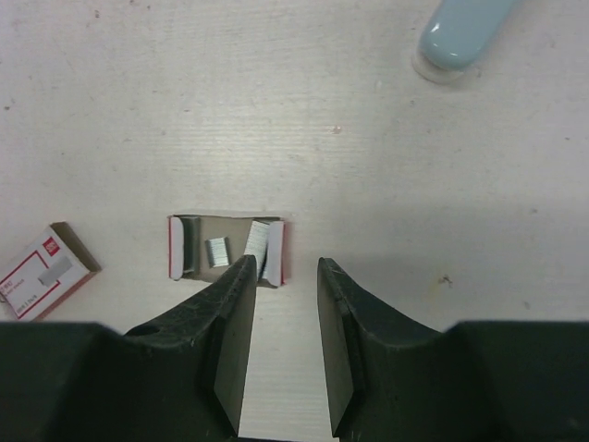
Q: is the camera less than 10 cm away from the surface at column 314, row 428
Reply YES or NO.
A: NO.
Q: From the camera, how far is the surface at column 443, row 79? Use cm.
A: 19.5 cm.
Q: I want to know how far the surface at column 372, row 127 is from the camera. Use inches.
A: 8.0 in.
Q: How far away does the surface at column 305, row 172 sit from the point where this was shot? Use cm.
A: 21.1 cm.
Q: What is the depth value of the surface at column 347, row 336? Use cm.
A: 7.6 cm.
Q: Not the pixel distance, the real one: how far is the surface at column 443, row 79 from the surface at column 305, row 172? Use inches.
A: 3.5 in.
